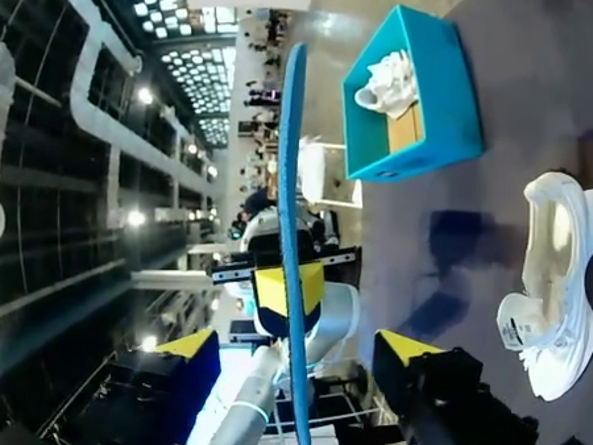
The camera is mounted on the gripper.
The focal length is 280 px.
Input: between the spot at (343, 1) and the crumpled white filling at (390, 86) which is further from camera
Output: The spot at (343, 1).
